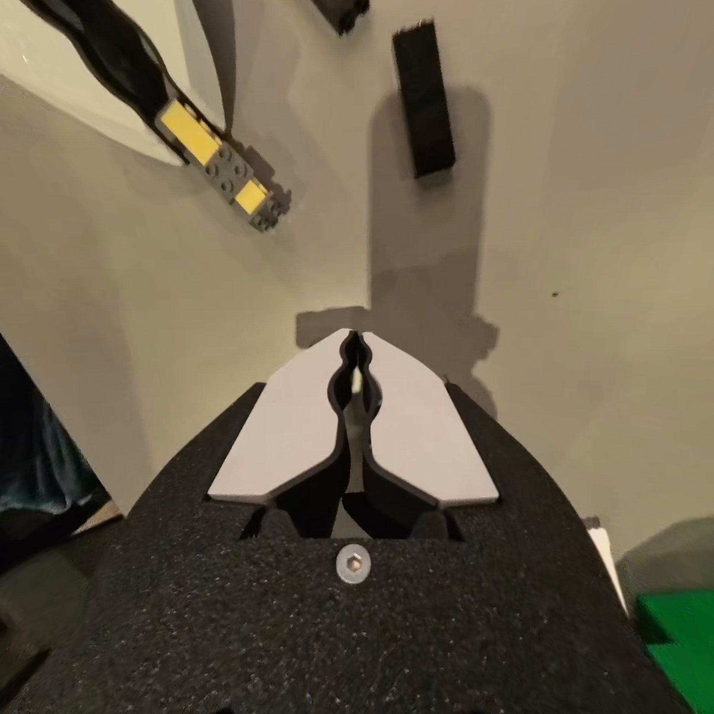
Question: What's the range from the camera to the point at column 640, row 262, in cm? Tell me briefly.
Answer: About 12.8 cm.

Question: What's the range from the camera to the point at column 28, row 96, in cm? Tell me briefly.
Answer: About 13.6 cm.

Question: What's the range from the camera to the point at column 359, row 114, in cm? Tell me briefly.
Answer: About 12.5 cm.

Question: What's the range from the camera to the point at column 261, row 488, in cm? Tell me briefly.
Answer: About 6.5 cm.

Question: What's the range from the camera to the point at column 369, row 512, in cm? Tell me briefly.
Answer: About 16.9 cm.

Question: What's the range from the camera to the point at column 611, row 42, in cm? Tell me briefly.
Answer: About 11.2 cm.

